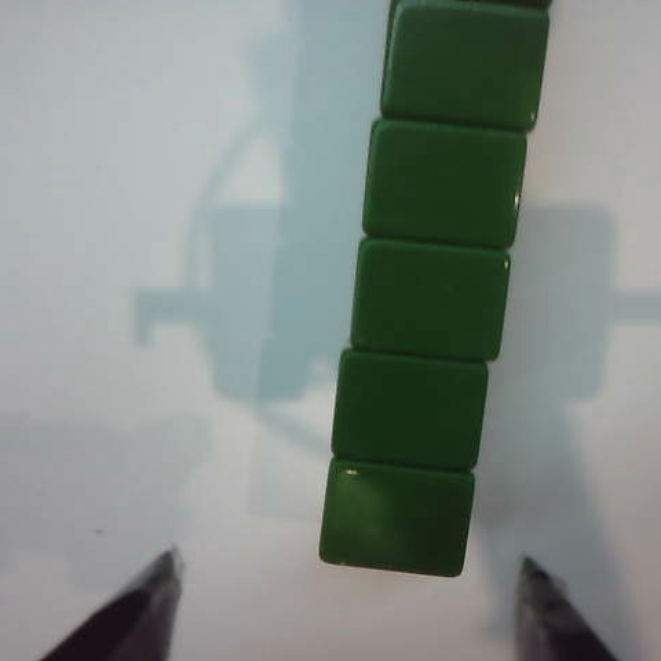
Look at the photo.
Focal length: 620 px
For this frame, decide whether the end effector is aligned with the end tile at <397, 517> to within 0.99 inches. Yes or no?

no

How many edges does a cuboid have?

A cuboid has 12 edges.

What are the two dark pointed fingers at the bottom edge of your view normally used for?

Gripping and picking up objects

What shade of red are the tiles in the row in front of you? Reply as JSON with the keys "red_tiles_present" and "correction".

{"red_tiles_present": false, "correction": "The tiles in the row are green, not red."}

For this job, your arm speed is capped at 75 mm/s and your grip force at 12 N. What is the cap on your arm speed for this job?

75 mm/s

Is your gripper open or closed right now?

Open

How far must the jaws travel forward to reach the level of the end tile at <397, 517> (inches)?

2.8 inches

